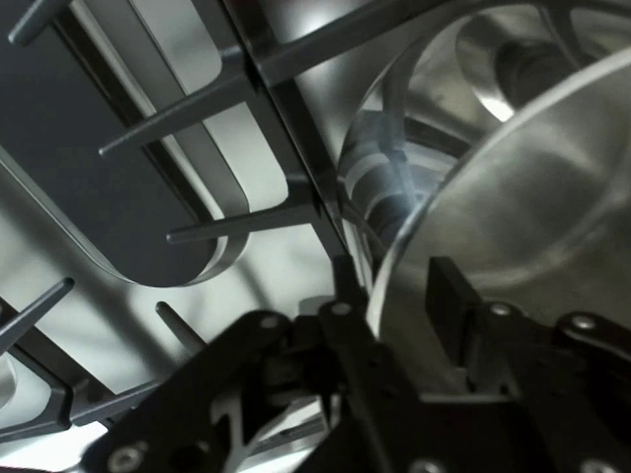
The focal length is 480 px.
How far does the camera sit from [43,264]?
35.0 cm

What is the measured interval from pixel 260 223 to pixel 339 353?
15.2cm

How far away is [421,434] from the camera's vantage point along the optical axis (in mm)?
76

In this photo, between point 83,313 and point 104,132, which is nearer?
point 104,132

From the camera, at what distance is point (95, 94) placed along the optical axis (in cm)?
23.7

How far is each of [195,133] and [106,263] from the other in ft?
0.358

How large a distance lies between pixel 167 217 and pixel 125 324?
16.0 centimetres

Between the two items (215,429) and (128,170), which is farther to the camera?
(128,170)

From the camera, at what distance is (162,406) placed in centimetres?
9.0

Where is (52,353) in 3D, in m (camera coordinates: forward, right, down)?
(0.310, -0.172, 0.076)

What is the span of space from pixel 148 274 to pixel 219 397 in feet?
0.750

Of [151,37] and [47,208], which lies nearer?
[151,37]

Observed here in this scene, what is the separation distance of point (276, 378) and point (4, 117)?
21.0cm

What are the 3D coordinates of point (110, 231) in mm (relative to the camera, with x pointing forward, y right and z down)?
(283, -122, -3)

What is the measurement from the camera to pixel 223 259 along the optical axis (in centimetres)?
33.1

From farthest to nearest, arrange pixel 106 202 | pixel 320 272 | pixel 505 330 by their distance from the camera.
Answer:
pixel 320 272, pixel 106 202, pixel 505 330

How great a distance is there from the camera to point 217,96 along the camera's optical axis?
0.206 m

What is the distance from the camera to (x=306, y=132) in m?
0.248

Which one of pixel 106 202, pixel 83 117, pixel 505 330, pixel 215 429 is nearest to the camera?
pixel 215 429

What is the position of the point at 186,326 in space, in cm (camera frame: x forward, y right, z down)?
(28.1, -7.6, 5.3)

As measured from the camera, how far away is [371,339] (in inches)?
4.24

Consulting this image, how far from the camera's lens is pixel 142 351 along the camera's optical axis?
41.9cm

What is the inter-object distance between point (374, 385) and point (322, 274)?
285mm
